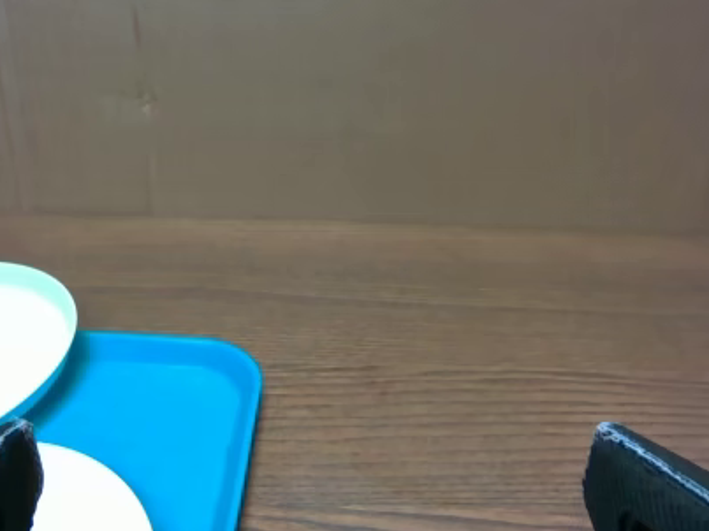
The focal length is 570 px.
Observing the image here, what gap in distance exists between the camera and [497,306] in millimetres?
483

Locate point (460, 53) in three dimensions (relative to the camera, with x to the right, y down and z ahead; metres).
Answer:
(0.100, -0.204, 0.549)

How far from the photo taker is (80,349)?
0.382 meters

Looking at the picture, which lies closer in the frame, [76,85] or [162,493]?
[162,493]

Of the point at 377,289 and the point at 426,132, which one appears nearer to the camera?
the point at 377,289

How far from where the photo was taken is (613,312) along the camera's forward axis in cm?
48.6

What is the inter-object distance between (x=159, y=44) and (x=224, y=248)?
8.30 inches

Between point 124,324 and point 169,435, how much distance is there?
12.9 cm

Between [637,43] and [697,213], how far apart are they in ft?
0.654

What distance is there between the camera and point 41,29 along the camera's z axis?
0.527m

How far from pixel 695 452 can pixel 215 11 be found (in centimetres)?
51.4

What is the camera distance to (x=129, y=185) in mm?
600

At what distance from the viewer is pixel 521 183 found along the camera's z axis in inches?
24.00

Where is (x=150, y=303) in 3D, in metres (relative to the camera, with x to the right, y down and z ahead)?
(-0.166, 0.031, 0.453)

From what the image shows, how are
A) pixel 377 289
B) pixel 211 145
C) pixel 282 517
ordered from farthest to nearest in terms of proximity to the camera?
1. pixel 211 145
2. pixel 377 289
3. pixel 282 517

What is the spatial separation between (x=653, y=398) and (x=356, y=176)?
33.8 cm

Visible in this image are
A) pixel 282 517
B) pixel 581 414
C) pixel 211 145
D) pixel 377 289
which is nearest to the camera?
pixel 282 517

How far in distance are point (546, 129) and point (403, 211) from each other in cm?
16.5

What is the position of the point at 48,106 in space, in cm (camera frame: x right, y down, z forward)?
(-31.7, -16.5, 56.0)

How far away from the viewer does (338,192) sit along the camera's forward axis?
60.8 centimetres

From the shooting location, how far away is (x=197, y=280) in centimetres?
49.2

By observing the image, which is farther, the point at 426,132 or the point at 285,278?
the point at 426,132

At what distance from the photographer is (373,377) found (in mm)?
392
